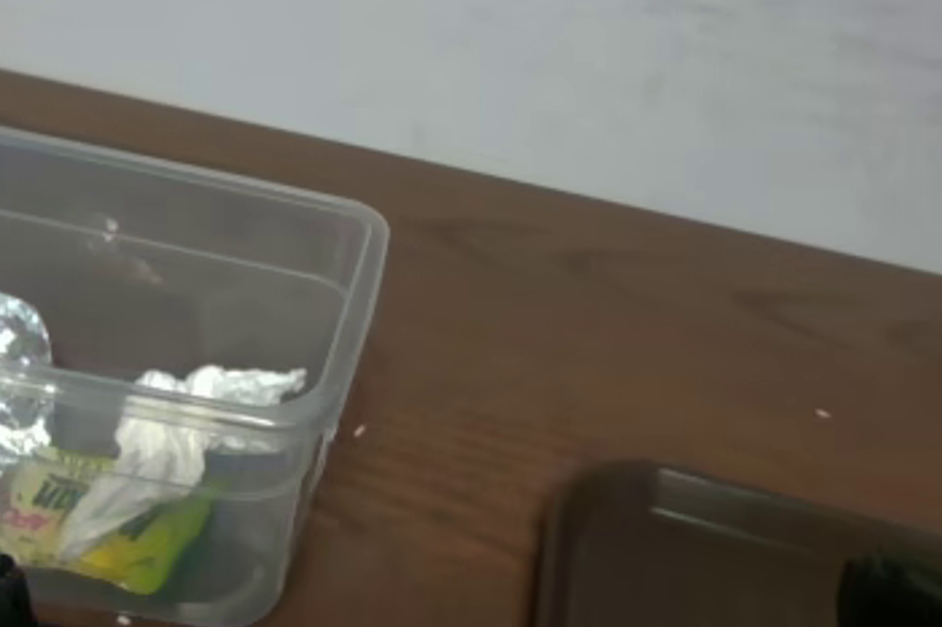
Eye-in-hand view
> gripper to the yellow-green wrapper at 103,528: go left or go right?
Left, as far as I can tell.
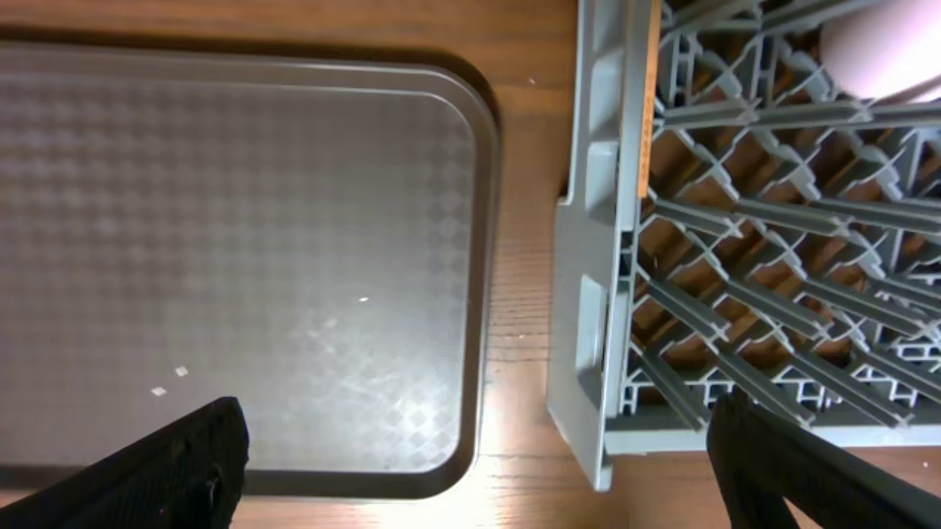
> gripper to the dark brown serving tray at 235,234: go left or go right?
Left, as far as I can tell.
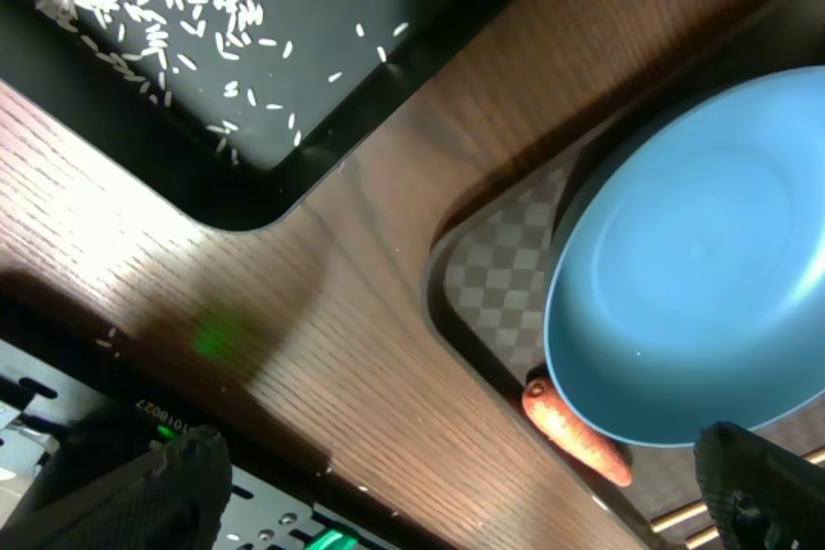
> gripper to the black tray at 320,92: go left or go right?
Left, as far as I can tell.
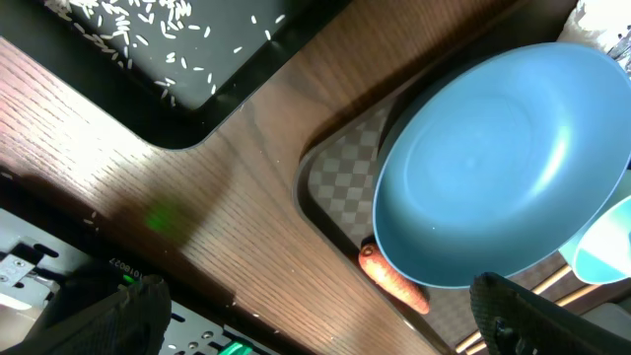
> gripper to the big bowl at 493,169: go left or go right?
Right, as far as I can tell.
